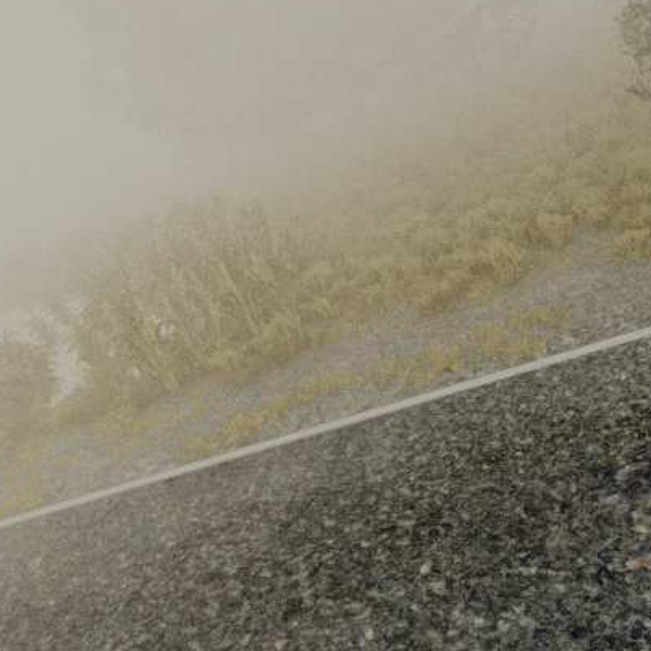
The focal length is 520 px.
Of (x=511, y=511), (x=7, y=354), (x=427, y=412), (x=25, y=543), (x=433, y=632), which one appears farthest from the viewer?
(x=7, y=354)

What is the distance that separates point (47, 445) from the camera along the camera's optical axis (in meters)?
8.52

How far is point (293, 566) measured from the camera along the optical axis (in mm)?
4259

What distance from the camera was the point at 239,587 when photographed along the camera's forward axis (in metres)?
4.27

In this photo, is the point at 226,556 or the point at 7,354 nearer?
the point at 226,556

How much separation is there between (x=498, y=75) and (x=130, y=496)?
28618mm

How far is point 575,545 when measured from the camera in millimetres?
3553

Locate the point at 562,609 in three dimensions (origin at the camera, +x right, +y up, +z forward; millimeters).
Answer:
(1408, -1682, 3235)

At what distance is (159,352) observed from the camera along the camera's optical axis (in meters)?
8.22

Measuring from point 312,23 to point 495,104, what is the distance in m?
19.0

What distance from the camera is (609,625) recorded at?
307 cm

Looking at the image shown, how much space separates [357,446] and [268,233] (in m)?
7.17

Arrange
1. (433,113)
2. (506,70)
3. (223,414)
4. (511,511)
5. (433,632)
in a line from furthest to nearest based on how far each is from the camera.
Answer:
(506,70), (433,113), (223,414), (511,511), (433,632)

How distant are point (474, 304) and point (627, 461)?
3.68 m

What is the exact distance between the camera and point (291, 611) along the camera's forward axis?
153 inches

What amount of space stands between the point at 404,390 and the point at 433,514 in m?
2.14

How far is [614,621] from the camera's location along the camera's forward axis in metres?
3.08

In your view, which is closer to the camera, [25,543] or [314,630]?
[314,630]

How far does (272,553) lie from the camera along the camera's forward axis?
447cm

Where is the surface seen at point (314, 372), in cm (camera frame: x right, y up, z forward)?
(-17, -65, 740)

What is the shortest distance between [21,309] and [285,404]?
20.8 meters

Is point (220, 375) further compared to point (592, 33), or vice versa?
point (592, 33)
